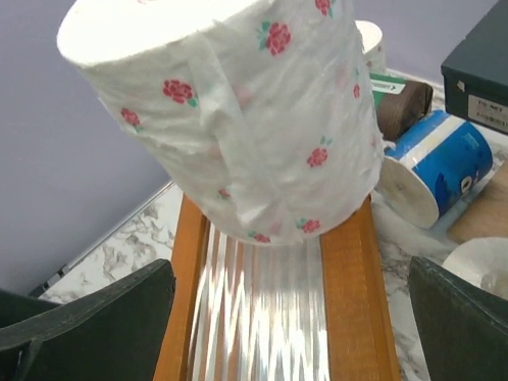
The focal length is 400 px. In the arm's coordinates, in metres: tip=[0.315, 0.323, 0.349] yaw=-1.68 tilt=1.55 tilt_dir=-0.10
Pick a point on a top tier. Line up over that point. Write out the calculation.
Top tier: at (354, 315)
Going straight down, the gripper lands at: (318, 320)
Offset right in the image: about 0.017 m
Offset up in the image: about -0.003 m
Image right, in the arm's axes = (cos(yaw), sin(yaw)) = (cos(-1.68), sin(-1.68)) = (-0.109, -0.994)
Image up, in the arm's axes = (-sin(yaw), cos(yaw)) = (0.994, -0.109)
Move = offset right * image right + offset up * image up = 0.017 * (-0.109, -0.994) + (-0.003) * (0.994, -0.109) = (-0.005, -0.017) m
New position = tip + move = (0.315, 0.323) + (-0.005, -0.017) = (0.310, 0.306) m
Length of the move = sqrt((-0.005)^2 + (-0.017)^2) = 0.018 m
Lined up before moving (within 0.02 m)? 0.018 < 0.02, so yes
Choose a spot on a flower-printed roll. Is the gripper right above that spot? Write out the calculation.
Flower-printed roll: at (232, 100)
Going straight down, the gripper lands at: (318, 320)
Offset right in the image: about -0.005 m
Offset up in the image: about 0.034 m
Image right, in the arm's axes = (cos(yaw), sin(yaw)) = (cos(-1.68), sin(-1.68)) = (-0.109, -0.994)
Image up, in the arm's axes = (-sin(yaw), cos(yaw)) = (0.994, -0.109)
Move = offset right * image right + offset up * image up = -0.005 * (-0.109, -0.994) + 0.034 * (0.994, -0.109) = (0.034, 0.001) m
New position = tip + move = (0.315, 0.323) + (0.034, 0.001) = (0.349, 0.324) m
Length of the move = sqrt(0.034^2 + 0.001^2) = 0.034 m
Lined up (within 0.02 m)? 0.034 >= 0.02, so no
